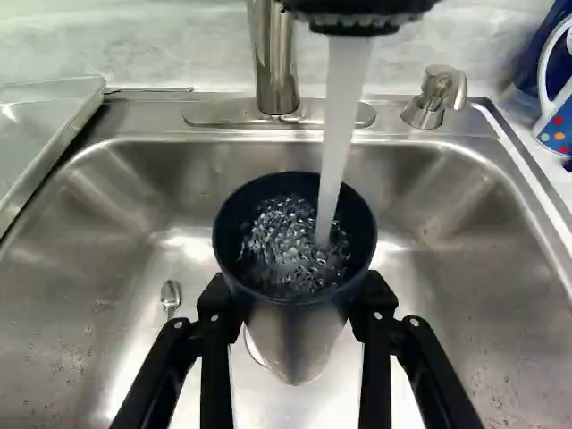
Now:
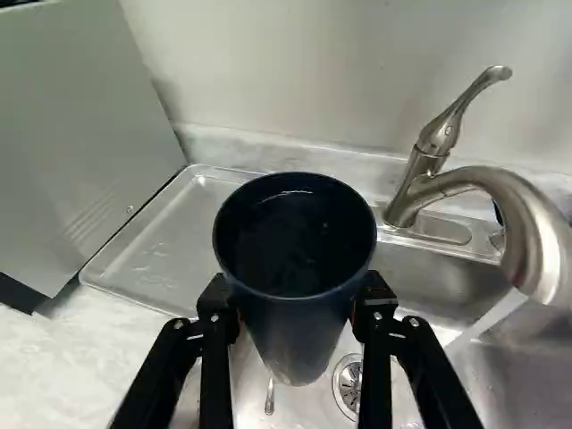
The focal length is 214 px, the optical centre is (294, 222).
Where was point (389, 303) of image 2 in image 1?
on the gripper
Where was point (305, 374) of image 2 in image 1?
moved
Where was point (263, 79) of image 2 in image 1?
out of view
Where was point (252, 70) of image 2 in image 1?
out of view
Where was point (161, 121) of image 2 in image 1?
out of view
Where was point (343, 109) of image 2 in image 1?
out of view
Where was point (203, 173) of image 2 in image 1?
[8, 99]
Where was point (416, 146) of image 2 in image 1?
out of view
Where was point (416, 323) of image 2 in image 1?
on the gripper
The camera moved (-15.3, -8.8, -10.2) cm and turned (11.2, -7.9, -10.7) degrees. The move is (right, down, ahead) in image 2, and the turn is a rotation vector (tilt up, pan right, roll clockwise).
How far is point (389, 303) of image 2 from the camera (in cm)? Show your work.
In image 1: it moves with the camera, so can't triangulate
Depth by eye ≈ 11.9 cm
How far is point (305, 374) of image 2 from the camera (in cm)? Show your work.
In image 1: it moved, so can't triangulate
Depth by eye ≈ 14.1 cm
